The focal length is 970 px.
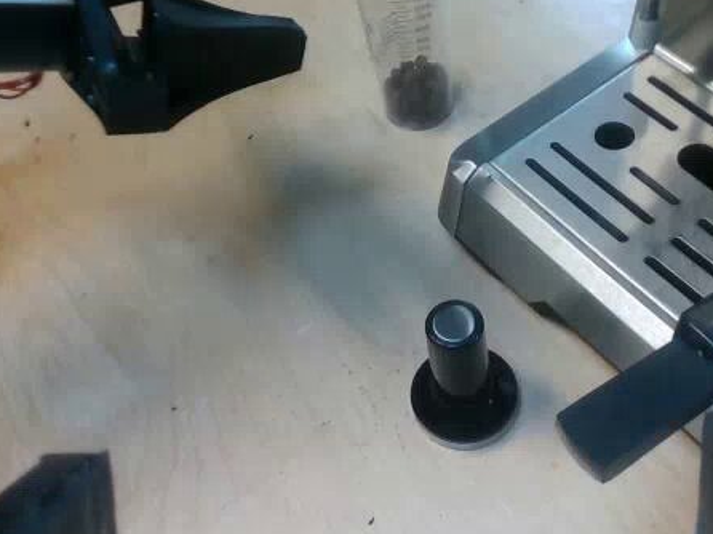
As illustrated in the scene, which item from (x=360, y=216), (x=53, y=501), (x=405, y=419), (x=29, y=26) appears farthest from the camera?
(x=360, y=216)

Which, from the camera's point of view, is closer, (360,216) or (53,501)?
(53,501)

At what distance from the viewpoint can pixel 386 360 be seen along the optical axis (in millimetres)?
480

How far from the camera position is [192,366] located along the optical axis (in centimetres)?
49.7

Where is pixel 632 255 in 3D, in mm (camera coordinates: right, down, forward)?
(121, -5, 426)

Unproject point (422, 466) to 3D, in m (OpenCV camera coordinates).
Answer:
(0.030, 0.091, 0.443)

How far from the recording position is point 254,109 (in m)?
0.600

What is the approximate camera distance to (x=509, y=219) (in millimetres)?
453

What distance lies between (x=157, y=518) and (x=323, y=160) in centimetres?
22.3

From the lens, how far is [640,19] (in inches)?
17.99

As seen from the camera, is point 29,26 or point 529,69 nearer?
point 29,26

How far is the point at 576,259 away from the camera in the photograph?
1.415 ft

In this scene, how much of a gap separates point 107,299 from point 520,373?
0.739 feet

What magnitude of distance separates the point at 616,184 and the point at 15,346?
12.56 inches

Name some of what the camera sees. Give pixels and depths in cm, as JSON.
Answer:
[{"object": "dark handle", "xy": [694, 379], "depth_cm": 27.5}, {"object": "tamper", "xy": [462, 379], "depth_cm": 42.3}, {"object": "beans", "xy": [418, 91], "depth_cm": 54.5}, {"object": "drip tray", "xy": [630, 155], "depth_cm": 45.9}, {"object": "espresso machine", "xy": [502, 171], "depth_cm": 46.5}, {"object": "worktop", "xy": [183, 363], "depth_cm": 49.9}]

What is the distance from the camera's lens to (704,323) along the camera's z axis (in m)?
0.280

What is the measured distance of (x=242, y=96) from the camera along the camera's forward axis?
1.998 feet

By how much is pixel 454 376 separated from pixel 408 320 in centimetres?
7.6
